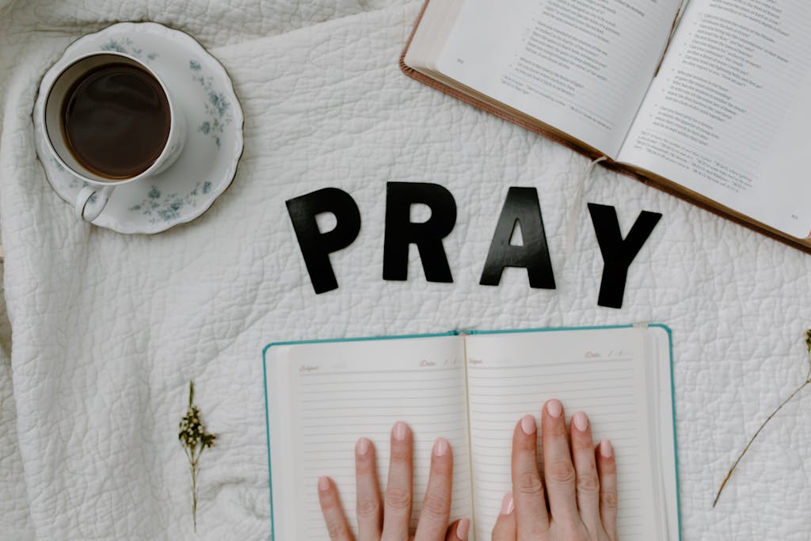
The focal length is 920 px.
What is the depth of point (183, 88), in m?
0.641
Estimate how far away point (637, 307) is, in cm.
67.3
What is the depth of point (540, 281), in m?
0.669
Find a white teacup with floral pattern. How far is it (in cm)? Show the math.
Location: (66, 157)
Edge pixels: (87, 55), (100, 213)
Size in the image = √((100 - 87)² + (213 - 55)²) = 159 px
Actual size ≈ 10.5 cm
Distance = focal length · actual size / size in the image = 920 · 10.5 / 159 = 60.8 cm
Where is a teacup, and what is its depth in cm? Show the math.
Location: (110, 126)
Edge pixels: (93, 220), (110, 51)
Size in the image = √((110 - 93)² + (220 - 51)²) = 170 px
Actual size ≈ 11.4 cm
Distance = focal length · actual size / size in the image = 920 · 11.4 / 170 = 61.7 cm
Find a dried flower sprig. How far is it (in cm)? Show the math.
Location: (194, 443)
Edge pixels: (192, 381), (196, 531)
Size in the image = √((196 - 192)² + (531 - 381)²) = 150 px
Actual size ≈ 10.9 cm
Distance = focal length · actual size / size in the image = 920 · 10.9 / 150 = 66.9 cm
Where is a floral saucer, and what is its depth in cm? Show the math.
Location: (201, 122)
Edge pixels: (159, 24), (162, 230)
Size in the image = √((162 - 159)² + (230 - 24)²) = 206 px
Actual size ≈ 14.6 cm
Distance = focal length · actual size / size in the image = 920 · 14.6 / 206 = 65.2 cm
